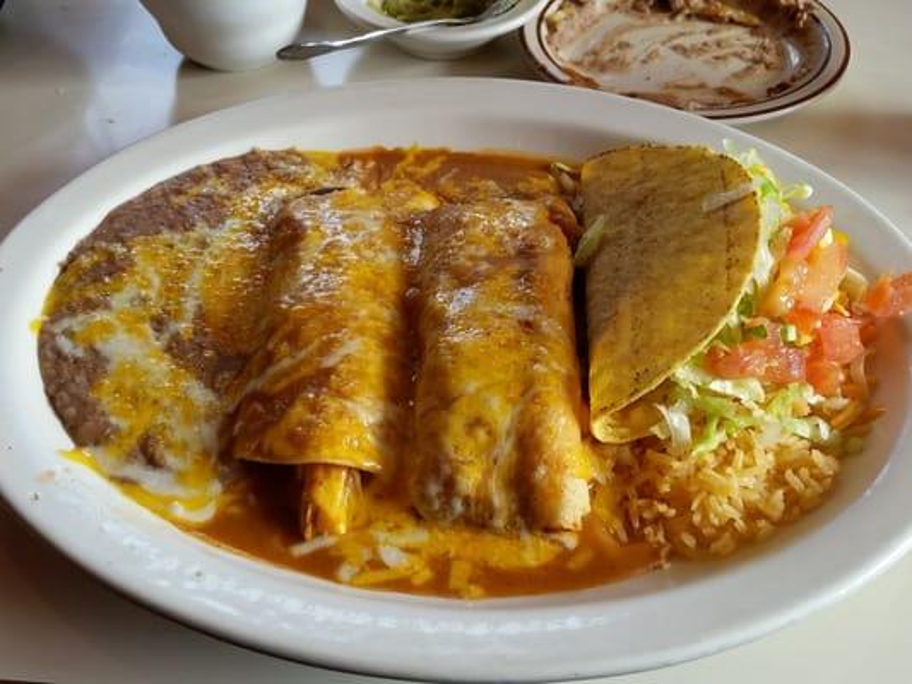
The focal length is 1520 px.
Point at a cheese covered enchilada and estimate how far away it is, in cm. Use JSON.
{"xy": [497, 371], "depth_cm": 51.6}
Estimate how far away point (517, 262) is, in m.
0.563
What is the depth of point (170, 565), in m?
0.471
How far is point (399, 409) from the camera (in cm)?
53.2
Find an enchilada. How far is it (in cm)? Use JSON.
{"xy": [329, 354], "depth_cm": 53.0}
